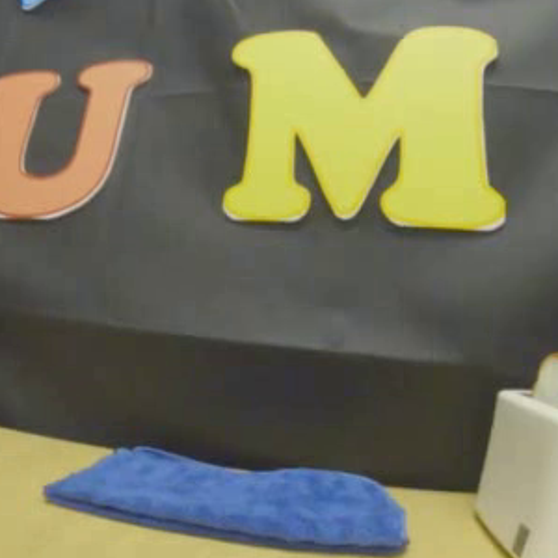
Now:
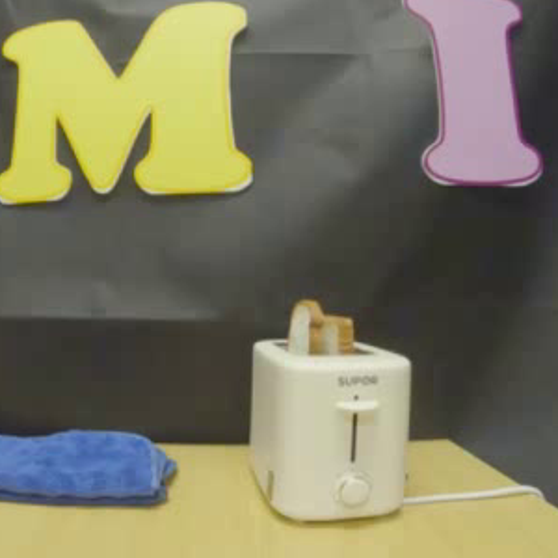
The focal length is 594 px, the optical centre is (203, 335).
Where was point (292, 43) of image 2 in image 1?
[539, 79]
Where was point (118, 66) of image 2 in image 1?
[362, 85]
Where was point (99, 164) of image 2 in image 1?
[342, 188]
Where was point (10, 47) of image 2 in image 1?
[240, 53]
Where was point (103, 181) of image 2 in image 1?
[345, 206]
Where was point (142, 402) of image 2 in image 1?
[367, 441]
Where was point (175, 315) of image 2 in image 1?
[416, 354]
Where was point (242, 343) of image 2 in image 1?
[483, 389]
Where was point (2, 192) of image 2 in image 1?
[231, 207]
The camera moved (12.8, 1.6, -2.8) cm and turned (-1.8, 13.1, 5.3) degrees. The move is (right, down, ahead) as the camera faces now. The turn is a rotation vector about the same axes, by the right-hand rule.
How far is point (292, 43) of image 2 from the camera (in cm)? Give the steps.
Match in image 1: (539, 79)
Lens distortion: too large to triangulate
Estimated depth ≈ 67.5 cm
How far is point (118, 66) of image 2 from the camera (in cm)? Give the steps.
Match in image 1: (362, 85)
Lens distortion: too large to triangulate
Estimated depth ≈ 73.4 cm
